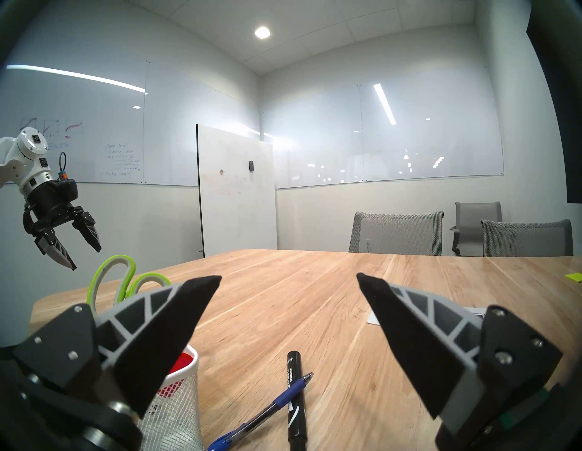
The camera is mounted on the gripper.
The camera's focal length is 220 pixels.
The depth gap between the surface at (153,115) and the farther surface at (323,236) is 102 cm.
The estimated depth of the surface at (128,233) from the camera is 176 cm.
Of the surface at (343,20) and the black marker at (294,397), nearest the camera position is the black marker at (294,397).
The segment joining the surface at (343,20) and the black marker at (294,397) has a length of 313 cm.
